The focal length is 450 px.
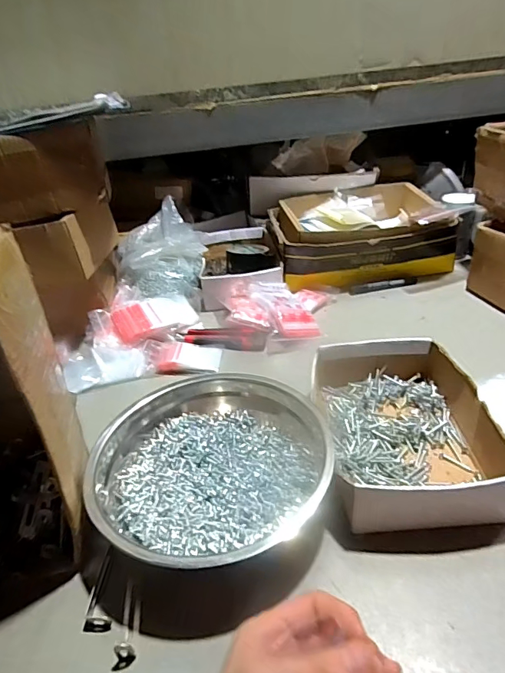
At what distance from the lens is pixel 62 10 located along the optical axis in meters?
0.746

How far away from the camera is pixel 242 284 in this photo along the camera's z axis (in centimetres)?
81.7

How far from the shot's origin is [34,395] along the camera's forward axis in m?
0.362

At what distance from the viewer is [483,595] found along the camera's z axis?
15.28 inches

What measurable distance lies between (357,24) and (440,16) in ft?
0.524

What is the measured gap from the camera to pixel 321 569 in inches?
16.43

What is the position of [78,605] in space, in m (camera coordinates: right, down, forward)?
(-0.156, 0.243, 0.406)

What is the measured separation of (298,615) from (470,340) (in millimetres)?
548

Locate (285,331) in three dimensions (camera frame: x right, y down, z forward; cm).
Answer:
(5.4, -0.8, 72.3)

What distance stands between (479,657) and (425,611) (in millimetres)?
47

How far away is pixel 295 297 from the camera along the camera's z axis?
2.672 ft

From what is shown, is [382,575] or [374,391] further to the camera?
[374,391]

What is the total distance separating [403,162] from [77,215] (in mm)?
826

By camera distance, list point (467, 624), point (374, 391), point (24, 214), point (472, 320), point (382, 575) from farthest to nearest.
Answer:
point (472, 320), point (24, 214), point (374, 391), point (382, 575), point (467, 624)

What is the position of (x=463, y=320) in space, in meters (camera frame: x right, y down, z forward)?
(0.350, -0.027, 0.750)

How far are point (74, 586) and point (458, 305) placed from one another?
700 millimetres

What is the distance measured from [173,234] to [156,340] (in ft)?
0.817

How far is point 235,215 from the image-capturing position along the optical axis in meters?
1.047

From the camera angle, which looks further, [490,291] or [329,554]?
[490,291]

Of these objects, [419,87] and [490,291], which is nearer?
[490,291]

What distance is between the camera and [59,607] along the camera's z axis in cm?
40.5

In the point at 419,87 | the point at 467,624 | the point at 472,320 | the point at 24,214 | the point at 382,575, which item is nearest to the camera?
the point at 467,624

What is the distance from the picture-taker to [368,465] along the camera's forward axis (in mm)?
497
